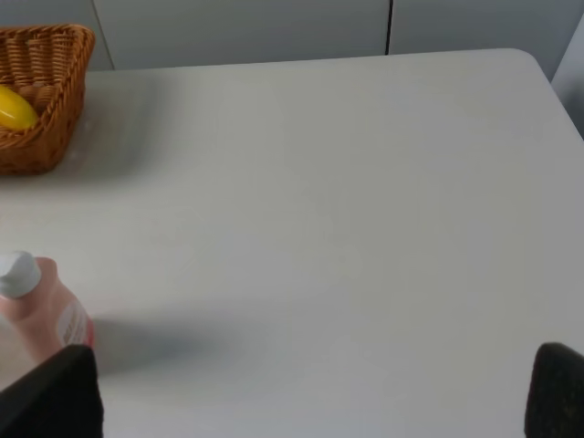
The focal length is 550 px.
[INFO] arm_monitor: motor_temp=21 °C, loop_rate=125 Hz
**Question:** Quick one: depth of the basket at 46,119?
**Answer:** 50.0 centimeters, roughly.

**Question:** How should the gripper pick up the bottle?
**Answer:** Close the fingers gently around the sides of its body and lift it straight up, keeping it upright.

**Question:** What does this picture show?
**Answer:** A mostly empty pale table with a pink bottle on the left and a brown woven basket holding a yellow object in the upper left corner, seen between dark gripper fingers.

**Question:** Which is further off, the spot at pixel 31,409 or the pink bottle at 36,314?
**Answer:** It's the pink bottle at 36,314.

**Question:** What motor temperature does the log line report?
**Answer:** 21 °C

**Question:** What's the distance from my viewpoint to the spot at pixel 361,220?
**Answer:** Roughly 49.2 centimeters from the viewpoint.

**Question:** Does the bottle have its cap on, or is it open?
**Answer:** Its cap is on.

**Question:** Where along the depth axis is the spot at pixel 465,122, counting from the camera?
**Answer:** Around 58.0 centimeters.

